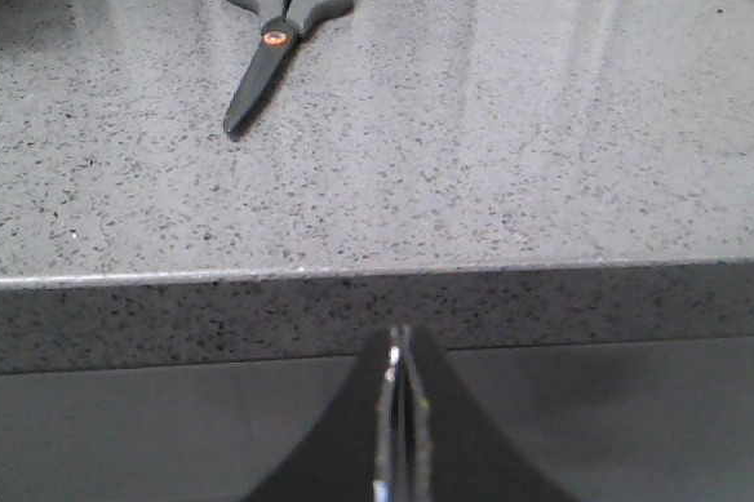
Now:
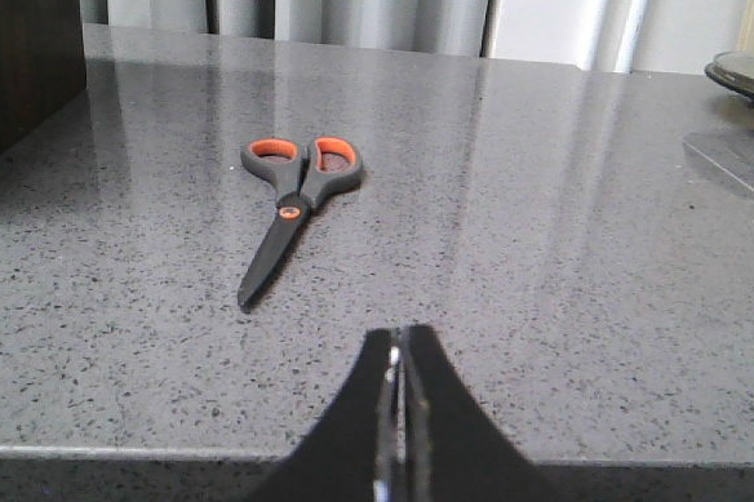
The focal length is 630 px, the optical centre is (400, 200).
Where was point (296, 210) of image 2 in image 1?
[281, 35]
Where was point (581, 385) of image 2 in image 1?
[598, 191]
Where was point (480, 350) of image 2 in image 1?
[488, 164]
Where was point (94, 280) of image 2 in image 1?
[69, 116]
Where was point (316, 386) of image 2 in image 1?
[314, 207]
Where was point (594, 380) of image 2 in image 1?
[612, 185]
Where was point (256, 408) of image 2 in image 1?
[250, 230]
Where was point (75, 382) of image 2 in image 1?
[55, 215]
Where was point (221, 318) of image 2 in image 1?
[208, 147]
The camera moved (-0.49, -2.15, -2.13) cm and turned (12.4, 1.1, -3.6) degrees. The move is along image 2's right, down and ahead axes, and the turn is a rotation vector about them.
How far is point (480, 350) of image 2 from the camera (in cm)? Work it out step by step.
Same point in image 1: (488, 164)
Lens distortion: small
Corrected for the turn = (488, 164) rotated by (-12.4, -1.1, 3.6) degrees = (474, 306)
Shift in y = 306 - 350 = -44 px
Pixels from centre = 306 - 200 = 106 px
Depth = (focal length × move down - pixels from centre × move ahead) / shift = (630 × (-2.15) - 106 × (-2.13)) / (-44) = (-1354.5 - (-225.78)) / (-44) = -1128.72 / (-44) = 25.7 cm
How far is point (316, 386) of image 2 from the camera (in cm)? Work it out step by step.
Same point in image 1: (314, 207)
Lens distortion: small
Corrected for the turn = (314, 207) rotated by (-12.4, -1.1, 3.6) degrees = (295, 340)
Shift in y = 340 - 386 = -46 px
Pixels from centre = 340 - 200 = 140 px
Depth = (focal length × move down - pixels from centre × move ahead) / shift = (630 × (-2.15) - 140 × (-2.13)) / (-46) = (-1354.5 - (-298.2)) / (-46) = -1056.3 / (-46) = 23.0 cm
